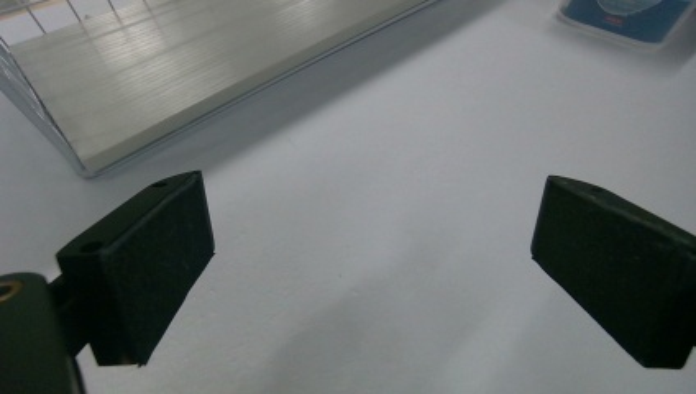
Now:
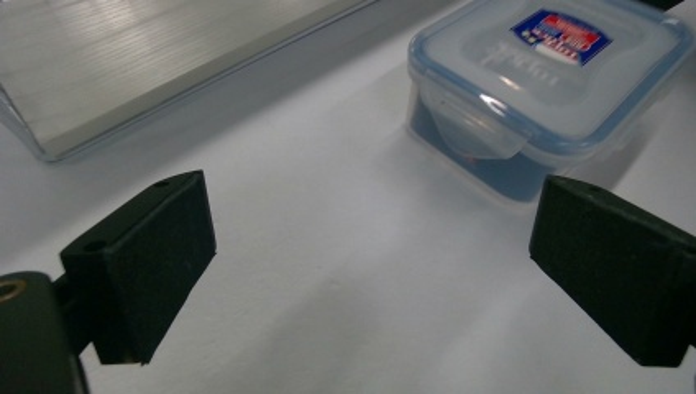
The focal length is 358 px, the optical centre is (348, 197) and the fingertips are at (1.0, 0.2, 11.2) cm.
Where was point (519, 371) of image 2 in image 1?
[532, 375]
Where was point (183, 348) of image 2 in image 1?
[213, 351]
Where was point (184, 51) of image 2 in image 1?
[211, 75]
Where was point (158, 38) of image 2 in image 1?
[187, 63]
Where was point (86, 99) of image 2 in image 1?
[122, 119]
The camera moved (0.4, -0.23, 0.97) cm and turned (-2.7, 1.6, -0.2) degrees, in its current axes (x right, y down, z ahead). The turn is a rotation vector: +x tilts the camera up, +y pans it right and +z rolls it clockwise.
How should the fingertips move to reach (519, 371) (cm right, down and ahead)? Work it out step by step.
Match in image 1: (532, 375)
Lens distortion: small
Corrected for the turn = (532, 375) rotated by (2.7, -1.6, 0.2) degrees = (515, 353)
Disparity in y = 353 - 371 = -18 px
Pixels from centre = 353 - 197 = 156 px
Depth = (focal length × move down - pixels from centre × move ahead) / disparity = (358 × (-0.23) - 156 × 0.97) / (-18) = (-82.34 - 151.32) / (-18) = -233.66 / (-18) = 13.0 cm
Right of the camera = (x - centre x) × depth / focal length = (519 - 348) × 13.0 / 358 = 6.2 cm
Down from the camera = (y - centre y) × depth / focal length = (371 - 197) × 13.0 / 358 = 6.3 cm
From the fingertips = (right, down, depth) - fingertips = (6.2, 6.3, 13.0) - (1.0, 0.2, 11.2) = (5.2, 6.1, 1.8) cm
Between the fingers? no
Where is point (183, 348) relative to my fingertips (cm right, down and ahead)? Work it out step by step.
Match in image 1: (213, 351)
Lens distortion: small
Corrected for the turn = (213, 351) rotated by (2.7, -1.6, 0.2) degrees = (204, 332)
Disparity in x = 204 - 183 = 21 px
Pixels from centre = 204 - 348 = -144 px
Depth = (focal length × move right - pixels from centre × move ahead) / disparity = (358 × 0.4 - (-144) × 0.97) / 21 = (143.2 - (-139.68)) / 21 = 282.88 / 21 = 13.5 cm
Right of the camera = (x - centre x) × depth / focal length = (183 - 348) × 13.5 / 358 = -6.2 cm
Down from the camera = (y - centre y) × depth / focal length = (348 - 197) × 13.5 / 358 = 5.7 cm
From the fingertips = (right, down, depth) - fingertips = (-6.2, 5.7, 13.5) - (1.0, 0.2, 11.2) = (-7.2, 5.5, 2.3) cm
Between the fingers? no
